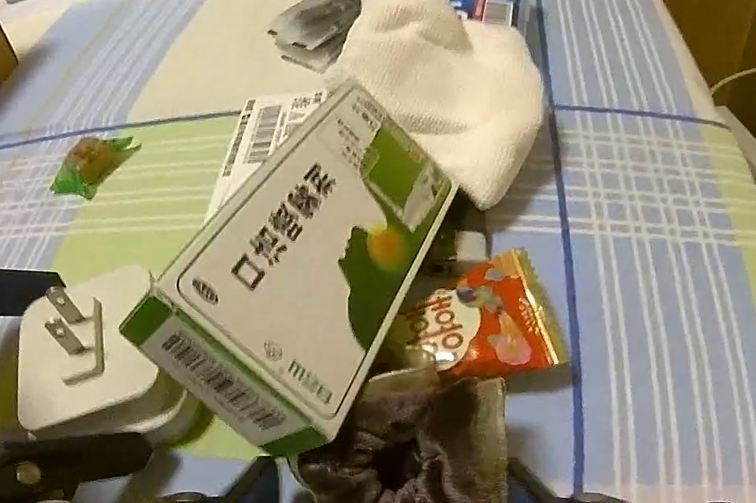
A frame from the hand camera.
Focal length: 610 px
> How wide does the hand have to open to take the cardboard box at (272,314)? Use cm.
Looks like 5.4 centimeters.
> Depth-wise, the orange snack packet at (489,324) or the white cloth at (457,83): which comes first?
The orange snack packet is nearer the lens.
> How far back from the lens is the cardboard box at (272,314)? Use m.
Maybe 0.141 meters.
